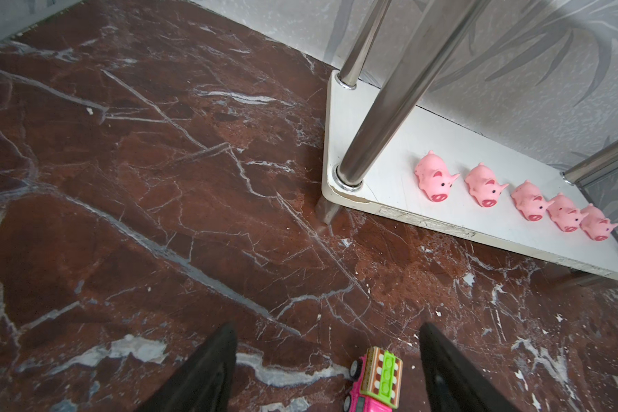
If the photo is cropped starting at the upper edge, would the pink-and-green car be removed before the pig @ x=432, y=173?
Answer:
No
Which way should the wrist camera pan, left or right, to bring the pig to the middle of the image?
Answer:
Right
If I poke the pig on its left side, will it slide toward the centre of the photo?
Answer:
No
